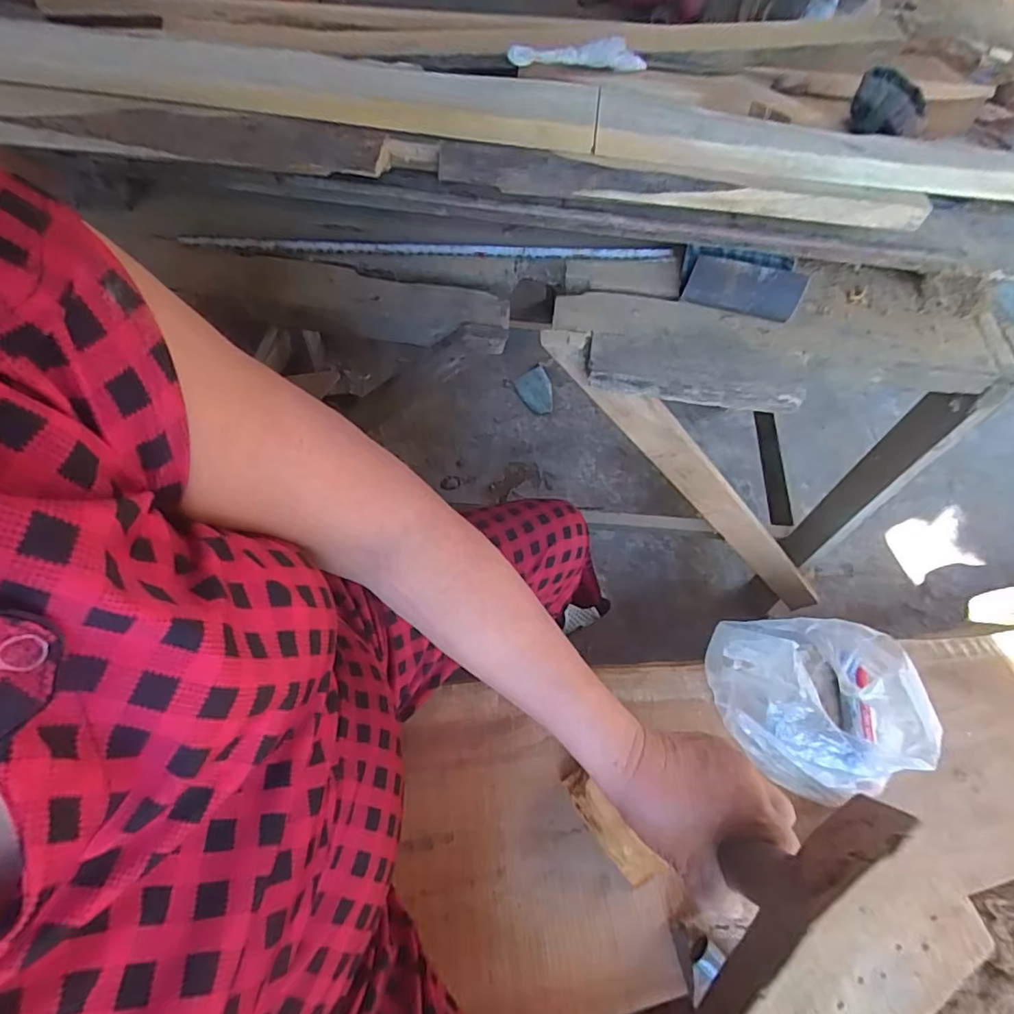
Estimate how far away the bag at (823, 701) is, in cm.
58.8
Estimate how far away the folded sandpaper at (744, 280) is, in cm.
50.3
